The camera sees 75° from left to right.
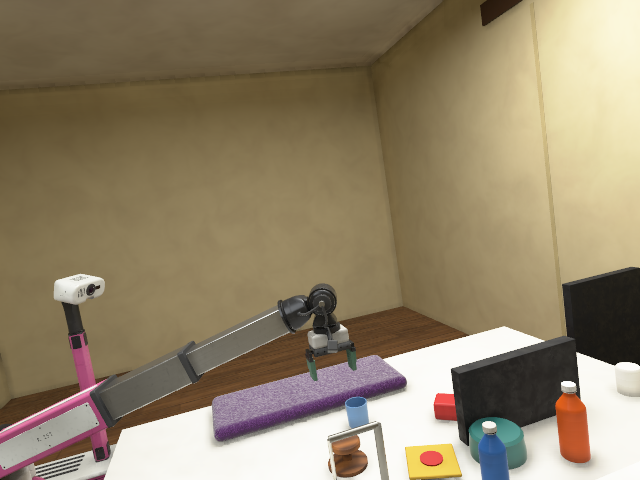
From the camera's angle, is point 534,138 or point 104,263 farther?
point 104,263

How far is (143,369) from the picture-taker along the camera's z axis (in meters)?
1.07

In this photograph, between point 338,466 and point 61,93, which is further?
point 61,93

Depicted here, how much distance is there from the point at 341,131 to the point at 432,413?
400.7 centimetres

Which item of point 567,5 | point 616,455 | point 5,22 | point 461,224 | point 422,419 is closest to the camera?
point 616,455

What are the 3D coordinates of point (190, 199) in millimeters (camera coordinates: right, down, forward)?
(-1388, -434, 4474)

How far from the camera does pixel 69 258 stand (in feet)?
13.73

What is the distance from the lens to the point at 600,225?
245.9cm

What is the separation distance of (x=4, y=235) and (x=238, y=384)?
2696 mm

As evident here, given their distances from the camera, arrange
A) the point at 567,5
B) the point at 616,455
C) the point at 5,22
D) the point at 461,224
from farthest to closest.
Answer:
the point at 461,224 > the point at 5,22 > the point at 567,5 > the point at 616,455

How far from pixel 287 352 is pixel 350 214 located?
1.77 meters

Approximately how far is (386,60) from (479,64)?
1585mm

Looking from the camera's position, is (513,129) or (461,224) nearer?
(513,129)

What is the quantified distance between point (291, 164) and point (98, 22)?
2289mm

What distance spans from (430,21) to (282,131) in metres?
1.87

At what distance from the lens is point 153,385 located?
1.05 m

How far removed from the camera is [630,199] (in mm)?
2262

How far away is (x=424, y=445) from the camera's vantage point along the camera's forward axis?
1.16 metres

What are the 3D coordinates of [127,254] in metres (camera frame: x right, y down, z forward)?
(-1.997, 0.150, 4.331)

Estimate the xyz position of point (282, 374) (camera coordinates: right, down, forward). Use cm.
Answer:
(-33.2, 119.2, 370.1)

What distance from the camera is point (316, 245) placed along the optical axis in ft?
16.04

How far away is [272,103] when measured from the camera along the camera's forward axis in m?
4.66

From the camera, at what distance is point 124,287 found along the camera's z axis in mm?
4339
